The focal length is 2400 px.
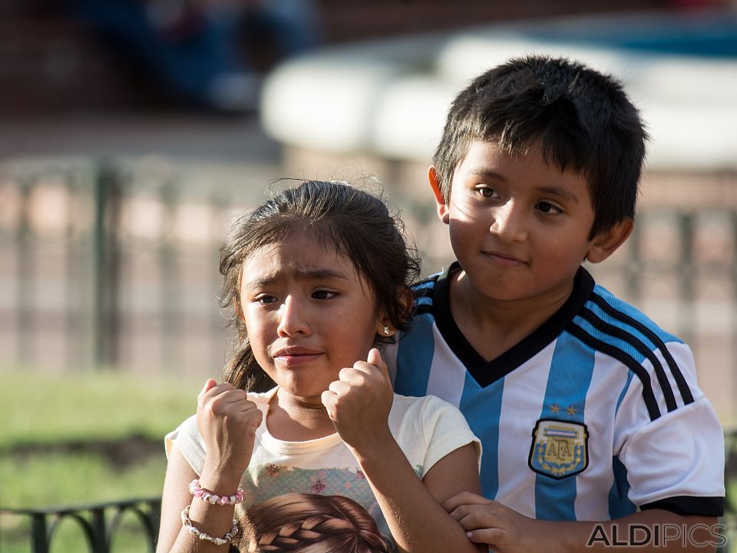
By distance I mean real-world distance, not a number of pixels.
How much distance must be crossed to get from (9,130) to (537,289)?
85.7 feet

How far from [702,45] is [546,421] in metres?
25.8

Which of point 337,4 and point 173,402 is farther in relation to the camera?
point 337,4

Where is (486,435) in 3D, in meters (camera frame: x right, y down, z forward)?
(0.23, 0.32, 4.76)

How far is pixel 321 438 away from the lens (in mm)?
4520

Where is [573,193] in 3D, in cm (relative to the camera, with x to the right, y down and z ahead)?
(40, -16, 466)

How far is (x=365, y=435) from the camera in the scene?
4.17 metres

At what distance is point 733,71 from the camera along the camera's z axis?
58.9 feet

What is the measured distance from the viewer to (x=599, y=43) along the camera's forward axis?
25.1 meters

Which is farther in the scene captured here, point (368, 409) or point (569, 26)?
point (569, 26)

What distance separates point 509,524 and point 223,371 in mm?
1046

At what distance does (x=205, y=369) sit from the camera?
14.1 meters

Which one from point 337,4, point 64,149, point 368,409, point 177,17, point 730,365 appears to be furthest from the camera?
point 337,4

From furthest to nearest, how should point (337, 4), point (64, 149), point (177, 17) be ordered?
point (337, 4), point (177, 17), point (64, 149)

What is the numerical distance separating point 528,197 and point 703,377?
29.8ft

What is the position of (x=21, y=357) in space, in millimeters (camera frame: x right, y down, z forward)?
(-2119, 494, 14664)

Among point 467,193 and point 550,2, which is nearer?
point 467,193

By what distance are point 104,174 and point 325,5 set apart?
92.3 ft

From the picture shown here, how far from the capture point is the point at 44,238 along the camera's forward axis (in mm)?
14039

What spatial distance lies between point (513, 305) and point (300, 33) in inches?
1282

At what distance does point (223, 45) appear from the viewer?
35781 millimetres

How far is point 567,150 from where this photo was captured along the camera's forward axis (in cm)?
463

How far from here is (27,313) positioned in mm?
14687
